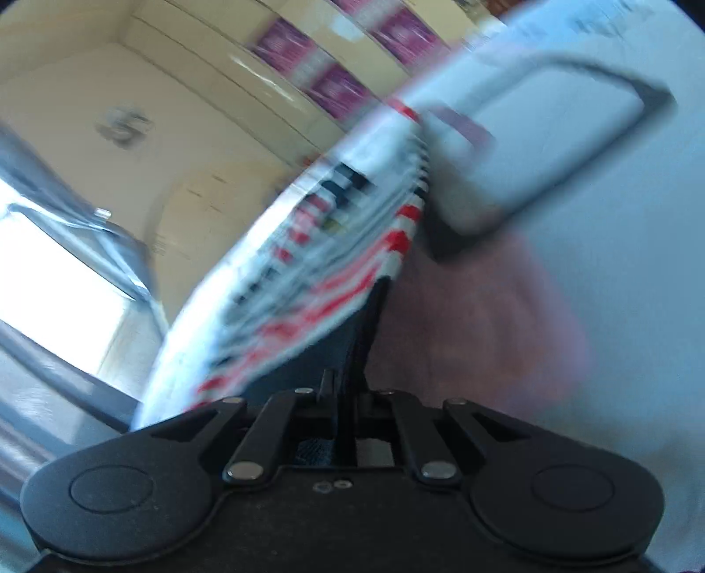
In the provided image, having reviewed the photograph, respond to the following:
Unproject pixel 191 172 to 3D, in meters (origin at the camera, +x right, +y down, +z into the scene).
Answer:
(-0.946, -0.801, 1.741)

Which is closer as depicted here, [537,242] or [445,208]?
[537,242]

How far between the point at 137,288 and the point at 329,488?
5.066 ft

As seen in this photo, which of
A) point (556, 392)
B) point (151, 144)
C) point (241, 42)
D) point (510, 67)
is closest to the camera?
point (556, 392)

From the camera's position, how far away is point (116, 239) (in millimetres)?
1151

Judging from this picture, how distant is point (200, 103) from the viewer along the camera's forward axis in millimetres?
2244

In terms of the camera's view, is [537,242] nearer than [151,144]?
Yes

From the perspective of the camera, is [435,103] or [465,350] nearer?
[465,350]

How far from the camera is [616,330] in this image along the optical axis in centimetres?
10.5

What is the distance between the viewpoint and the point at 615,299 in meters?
0.111

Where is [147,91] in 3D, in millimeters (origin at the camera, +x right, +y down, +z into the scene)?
(-1556, -1660, 1818)

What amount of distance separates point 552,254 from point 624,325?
0.201 ft

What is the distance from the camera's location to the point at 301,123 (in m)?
2.470

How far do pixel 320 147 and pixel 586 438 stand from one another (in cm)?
290.4

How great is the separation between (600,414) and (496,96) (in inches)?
13.38

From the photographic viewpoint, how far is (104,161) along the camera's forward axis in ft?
4.434

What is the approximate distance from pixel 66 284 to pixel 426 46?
110.80 inches

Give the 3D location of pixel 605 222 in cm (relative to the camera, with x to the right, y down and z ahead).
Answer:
(13.8, -4.3, 13.0)

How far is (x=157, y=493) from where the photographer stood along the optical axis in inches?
1.81

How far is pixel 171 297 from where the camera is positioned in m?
1.303

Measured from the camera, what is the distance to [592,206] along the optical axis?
14.1 centimetres

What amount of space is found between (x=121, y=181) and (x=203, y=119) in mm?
1129

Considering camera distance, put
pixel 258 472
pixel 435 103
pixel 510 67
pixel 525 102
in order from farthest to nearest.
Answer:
pixel 435 103
pixel 510 67
pixel 525 102
pixel 258 472
